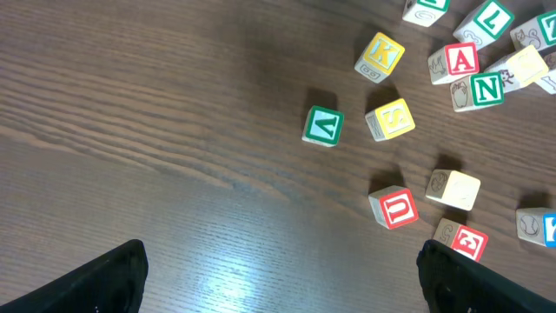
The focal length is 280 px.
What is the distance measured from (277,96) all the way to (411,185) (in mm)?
164

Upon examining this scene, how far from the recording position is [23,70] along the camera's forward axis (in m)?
0.284

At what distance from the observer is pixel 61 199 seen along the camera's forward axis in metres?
0.283

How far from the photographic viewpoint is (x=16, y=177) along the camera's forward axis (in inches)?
11.13

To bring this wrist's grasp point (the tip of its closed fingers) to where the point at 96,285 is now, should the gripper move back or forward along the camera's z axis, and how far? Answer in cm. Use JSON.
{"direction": "back", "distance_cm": 2.3}

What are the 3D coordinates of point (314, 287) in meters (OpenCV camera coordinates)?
(0.034, 0.132, 0.285)

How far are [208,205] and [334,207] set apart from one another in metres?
0.126

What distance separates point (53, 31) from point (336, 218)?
0.346 metres

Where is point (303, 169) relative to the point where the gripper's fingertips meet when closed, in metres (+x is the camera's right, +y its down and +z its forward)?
(0.025, -0.022, 0.191)

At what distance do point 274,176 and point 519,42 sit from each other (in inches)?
11.16

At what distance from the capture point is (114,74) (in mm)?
285

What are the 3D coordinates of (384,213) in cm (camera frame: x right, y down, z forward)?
(9.5, 5.1, 25.6)

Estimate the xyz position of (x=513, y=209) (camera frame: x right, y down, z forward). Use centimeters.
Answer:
(24.2, 5.4, 28.9)

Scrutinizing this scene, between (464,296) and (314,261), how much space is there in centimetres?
22.1

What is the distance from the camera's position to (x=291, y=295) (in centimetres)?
28.4

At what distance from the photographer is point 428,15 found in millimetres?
269

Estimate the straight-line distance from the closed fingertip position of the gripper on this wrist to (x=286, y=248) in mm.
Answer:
198

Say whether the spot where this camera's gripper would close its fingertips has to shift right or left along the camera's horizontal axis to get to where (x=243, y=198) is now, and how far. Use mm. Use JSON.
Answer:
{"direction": "left", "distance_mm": 36}

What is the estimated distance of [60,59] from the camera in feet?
0.934

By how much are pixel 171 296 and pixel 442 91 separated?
0.347 metres

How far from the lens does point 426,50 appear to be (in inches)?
11.40

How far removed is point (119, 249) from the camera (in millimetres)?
84
